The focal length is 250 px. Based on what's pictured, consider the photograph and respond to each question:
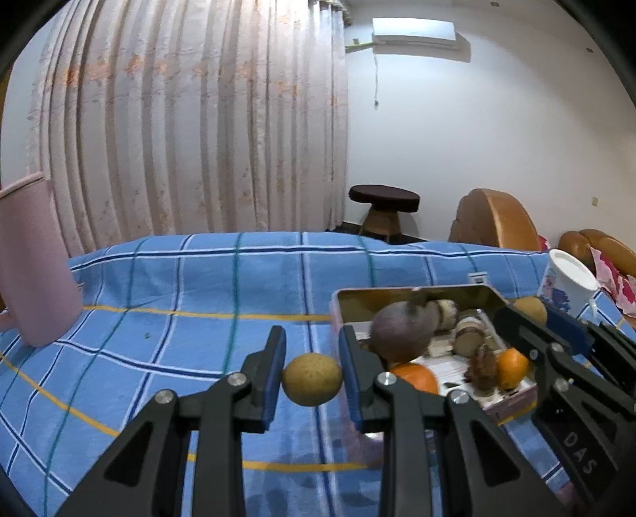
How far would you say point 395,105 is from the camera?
1848 mm

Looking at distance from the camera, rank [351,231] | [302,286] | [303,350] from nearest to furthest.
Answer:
[303,350]
[302,286]
[351,231]

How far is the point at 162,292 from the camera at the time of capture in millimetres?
264

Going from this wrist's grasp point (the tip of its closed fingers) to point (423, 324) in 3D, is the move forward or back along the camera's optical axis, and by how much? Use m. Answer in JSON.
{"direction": "forward", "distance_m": 0.031}

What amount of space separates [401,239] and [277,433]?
2369 mm

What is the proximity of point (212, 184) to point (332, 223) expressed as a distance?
1446 millimetres

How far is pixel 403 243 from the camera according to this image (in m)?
2.23

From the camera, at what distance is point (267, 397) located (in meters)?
0.07

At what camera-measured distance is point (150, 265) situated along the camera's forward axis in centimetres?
27.1

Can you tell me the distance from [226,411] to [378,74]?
2.69 meters

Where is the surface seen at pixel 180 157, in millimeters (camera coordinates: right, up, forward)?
(-600, 527, 913)

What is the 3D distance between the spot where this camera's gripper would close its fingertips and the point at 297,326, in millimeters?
125

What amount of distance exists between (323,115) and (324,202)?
792 mm

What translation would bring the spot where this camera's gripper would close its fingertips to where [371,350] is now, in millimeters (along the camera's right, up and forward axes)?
(48, -27, 48)

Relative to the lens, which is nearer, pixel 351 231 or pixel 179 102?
pixel 179 102

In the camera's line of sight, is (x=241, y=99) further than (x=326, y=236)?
Yes

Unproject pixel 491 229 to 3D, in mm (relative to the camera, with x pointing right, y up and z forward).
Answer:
(914, 215, 976)

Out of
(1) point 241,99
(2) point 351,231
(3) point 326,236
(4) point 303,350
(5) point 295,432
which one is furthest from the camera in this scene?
(2) point 351,231

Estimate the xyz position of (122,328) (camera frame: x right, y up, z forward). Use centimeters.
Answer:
(-22.5, -6.7, 21.9)

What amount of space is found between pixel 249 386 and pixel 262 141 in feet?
4.73

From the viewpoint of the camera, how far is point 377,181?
2.29m

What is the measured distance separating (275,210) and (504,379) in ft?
5.14

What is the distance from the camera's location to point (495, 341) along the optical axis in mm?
214

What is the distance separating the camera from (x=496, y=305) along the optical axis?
0.22 metres

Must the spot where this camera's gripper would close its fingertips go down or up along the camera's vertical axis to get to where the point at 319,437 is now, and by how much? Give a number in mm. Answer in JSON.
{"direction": "down", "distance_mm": 84}

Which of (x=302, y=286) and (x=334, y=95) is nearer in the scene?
(x=302, y=286)

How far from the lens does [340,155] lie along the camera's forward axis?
2.14 m
